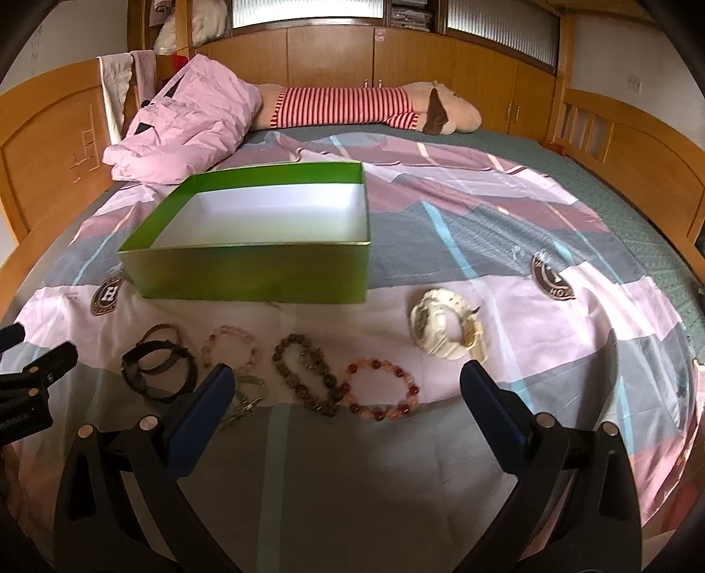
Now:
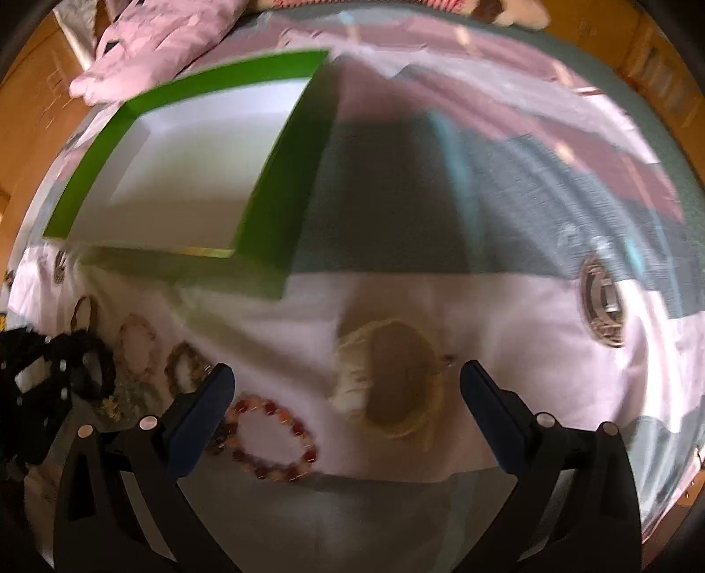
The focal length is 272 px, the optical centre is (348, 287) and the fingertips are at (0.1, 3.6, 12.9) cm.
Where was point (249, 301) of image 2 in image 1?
[341, 305]
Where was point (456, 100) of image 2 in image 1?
[432, 194]
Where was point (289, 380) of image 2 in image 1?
[383, 343]
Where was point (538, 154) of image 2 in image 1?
[488, 217]
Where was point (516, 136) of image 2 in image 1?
[472, 210]
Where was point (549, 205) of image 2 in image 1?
[502, 241]
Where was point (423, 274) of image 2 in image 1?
[443, 282]
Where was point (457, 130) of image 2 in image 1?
[437, 211]
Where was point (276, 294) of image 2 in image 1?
[361, 300]
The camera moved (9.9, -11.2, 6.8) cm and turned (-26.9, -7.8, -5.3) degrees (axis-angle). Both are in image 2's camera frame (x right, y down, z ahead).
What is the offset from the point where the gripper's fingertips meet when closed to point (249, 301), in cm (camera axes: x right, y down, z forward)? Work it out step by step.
Same point in image 1: (341, 305)
Lens distortion: small
Without the rotation = (341, 305) rotated by (26.9, 7.8, 5.3) degrees = (384, 172)
Parallax in x = 384 - 249 = 135 px
Pixels from centre = 384 - 348 = 36 px
Depth = (focal length * move right - pixels from centre * move ahead) / parallax = (272 * 9.9 - 36 * 6.8) / 135 = (2692.8 - 244.8) / 135 = 2448 / 135 = 18.1 cm
Right of the camera: about -6.9 cm
Down from the camera: about 1.0 cm
Offset = (right, down, depth) - fingertips = (-6.9, 1.0, 18.1) - (0.1, 3.6, 12.9) = (-7.0, -2.6, 5.2) cm
Between the fingers? no
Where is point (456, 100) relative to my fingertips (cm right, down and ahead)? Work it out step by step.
Same point in image 1: (432, 194)
Lens distortion: too large to triangulate
Estimated depth: about 21.1 cm
Right of the camera: about 10.9 cm
Down from the camera: about -18.9 cm
Offset = (right, down, depth) - fingertips = (10.9, -18.9, 21.1) - (0.1, 3.6, 12.9) = (10.8, -22.5, 8.2) cm
Between the fingers? no
